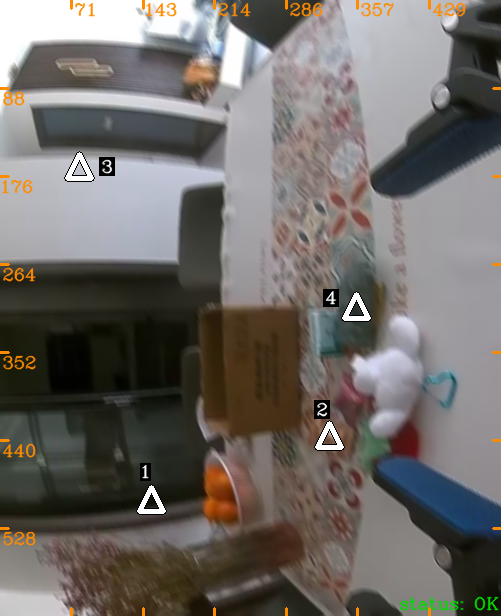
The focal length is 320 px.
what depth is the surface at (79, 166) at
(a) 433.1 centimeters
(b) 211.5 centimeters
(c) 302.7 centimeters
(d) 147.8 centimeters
d
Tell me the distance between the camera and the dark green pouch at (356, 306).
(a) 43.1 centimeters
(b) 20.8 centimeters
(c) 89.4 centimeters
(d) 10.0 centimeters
a
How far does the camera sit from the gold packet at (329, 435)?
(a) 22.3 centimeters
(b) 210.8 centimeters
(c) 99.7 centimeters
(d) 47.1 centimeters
d
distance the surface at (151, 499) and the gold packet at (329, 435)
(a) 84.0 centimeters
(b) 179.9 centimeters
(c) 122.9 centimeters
b
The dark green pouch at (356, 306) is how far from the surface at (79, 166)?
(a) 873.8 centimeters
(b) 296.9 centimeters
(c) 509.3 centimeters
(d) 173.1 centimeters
d
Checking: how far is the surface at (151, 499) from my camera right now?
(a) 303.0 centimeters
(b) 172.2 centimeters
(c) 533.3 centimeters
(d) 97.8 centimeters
b
